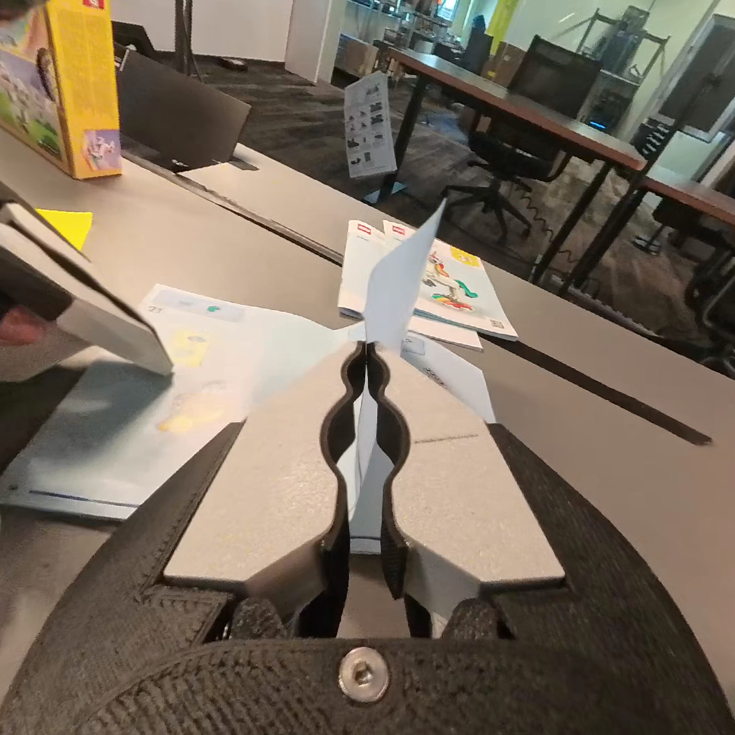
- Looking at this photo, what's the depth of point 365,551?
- 19.2 cm
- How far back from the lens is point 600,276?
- 282.7 cm
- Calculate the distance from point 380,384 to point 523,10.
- 681.2 cm
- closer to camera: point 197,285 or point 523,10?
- point 197,285
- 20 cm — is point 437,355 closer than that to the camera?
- no
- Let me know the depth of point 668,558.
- 24.8 cm
